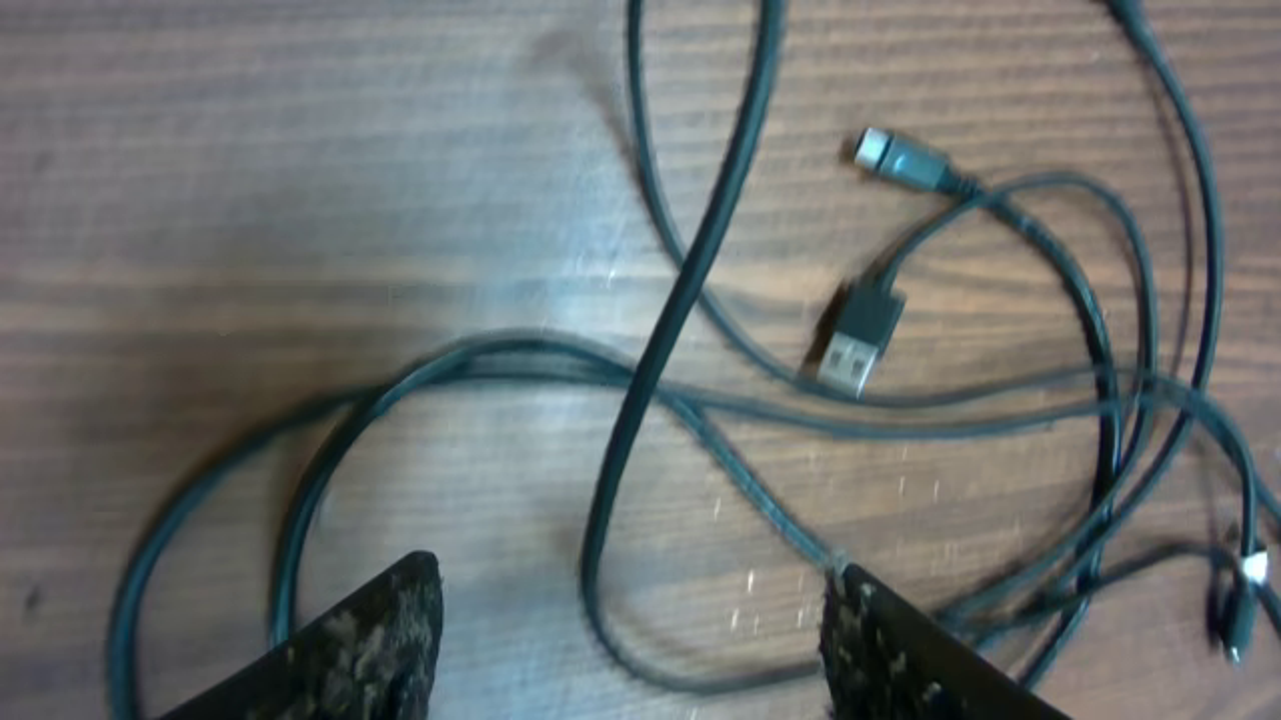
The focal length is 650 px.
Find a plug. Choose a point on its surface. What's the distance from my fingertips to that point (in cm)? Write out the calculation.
Where the fingertips would meet: pixel (635, 591), depth ≈ 9.5 cm
Plug: pixel (869, 313), depth ≈ 17.2 cm
Forward = object depth - fingertip depth = 17.2 - 9.5 = 7.7 cm
Right of the fingertips ≈ 6.1 cm
Down from the fingertips ≈ -4.7 cm
Total distance = √(forward² + right² + down²) = √(7.7² + 6.1² + (-4.7)²) = 10.9 cm
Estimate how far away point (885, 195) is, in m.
0.181
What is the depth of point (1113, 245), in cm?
21.2
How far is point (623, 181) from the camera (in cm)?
15.6
